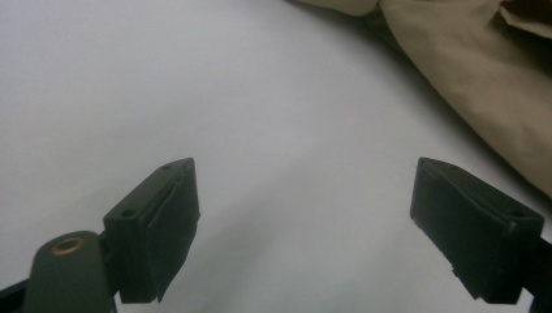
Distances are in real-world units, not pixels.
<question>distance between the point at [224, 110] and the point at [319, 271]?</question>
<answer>113 millimeters.</answer>
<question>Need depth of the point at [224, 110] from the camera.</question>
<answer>185 millimeters.</answer>
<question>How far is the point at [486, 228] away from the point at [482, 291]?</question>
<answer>16 millimeters.</answer>
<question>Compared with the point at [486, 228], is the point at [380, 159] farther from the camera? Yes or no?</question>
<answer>Yes.</answer>
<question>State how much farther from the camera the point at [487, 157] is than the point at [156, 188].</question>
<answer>141 millimeters.</answer>
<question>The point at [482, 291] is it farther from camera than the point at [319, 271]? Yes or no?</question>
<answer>No.</answer>
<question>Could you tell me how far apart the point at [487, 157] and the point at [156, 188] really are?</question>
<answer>239 millimeters.</answer>
